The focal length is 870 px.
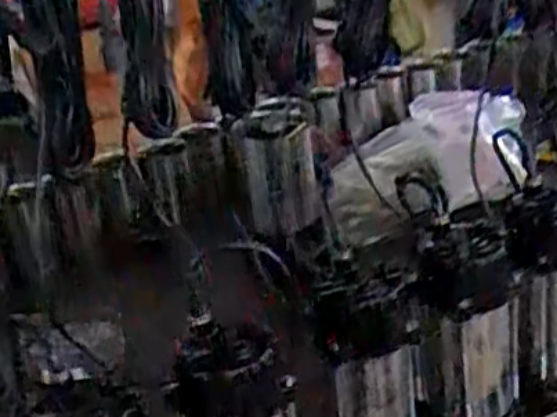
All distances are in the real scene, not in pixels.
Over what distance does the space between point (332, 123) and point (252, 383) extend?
4.503ft

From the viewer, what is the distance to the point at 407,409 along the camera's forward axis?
2.812ft

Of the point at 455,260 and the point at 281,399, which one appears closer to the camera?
the point at 281,399

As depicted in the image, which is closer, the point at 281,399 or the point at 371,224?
the point at 281,399

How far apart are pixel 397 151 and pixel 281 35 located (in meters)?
0.489

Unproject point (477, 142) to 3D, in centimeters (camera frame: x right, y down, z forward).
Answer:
(34.0, -11.2, 148.5)

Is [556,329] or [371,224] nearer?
[556,329]

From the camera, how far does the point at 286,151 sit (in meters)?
1.389

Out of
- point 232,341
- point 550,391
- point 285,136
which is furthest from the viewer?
point 285,136

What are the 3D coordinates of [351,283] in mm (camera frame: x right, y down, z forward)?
(69, 70, 811)

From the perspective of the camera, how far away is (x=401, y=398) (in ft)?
2.791

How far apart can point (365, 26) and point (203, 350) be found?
802 mm

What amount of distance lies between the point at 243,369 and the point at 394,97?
4.279 feet

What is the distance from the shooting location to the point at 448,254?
847 millimetres

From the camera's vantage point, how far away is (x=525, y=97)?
212.3 cm

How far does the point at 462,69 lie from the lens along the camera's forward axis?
2.070 metres

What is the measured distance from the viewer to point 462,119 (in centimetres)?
157.9

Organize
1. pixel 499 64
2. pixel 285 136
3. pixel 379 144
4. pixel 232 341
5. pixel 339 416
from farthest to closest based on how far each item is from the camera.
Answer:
pixel 499 64 > pixel 379 144 > pixel 285 136 > pixel 339 416 > pixel 232 341

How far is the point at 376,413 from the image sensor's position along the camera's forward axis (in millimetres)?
838

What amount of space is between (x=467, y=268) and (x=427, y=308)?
6.5 centimetres

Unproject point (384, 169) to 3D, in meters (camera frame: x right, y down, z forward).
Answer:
(0.192, -0.071, 1.572)

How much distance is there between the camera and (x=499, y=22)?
1.741 m

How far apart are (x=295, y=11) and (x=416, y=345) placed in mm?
571
